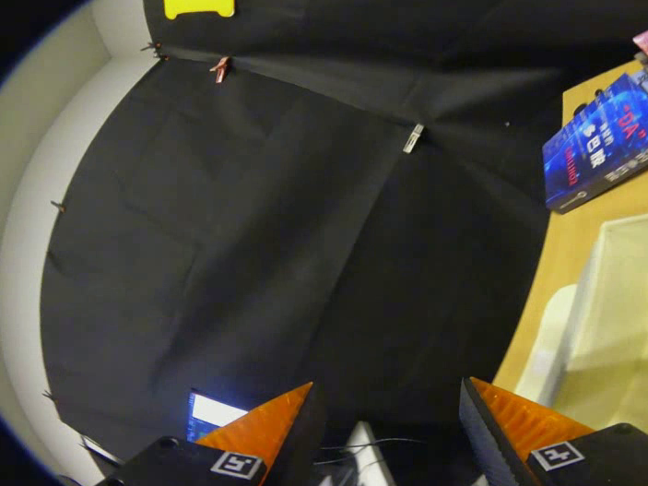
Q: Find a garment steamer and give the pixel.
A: I can't spot any garment steamer.
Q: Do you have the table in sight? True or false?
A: True.
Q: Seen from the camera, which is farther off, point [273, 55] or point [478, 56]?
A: Point [273, 55].
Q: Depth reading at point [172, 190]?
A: 86.0cm.
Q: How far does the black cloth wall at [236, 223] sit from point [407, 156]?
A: 55.3cm.
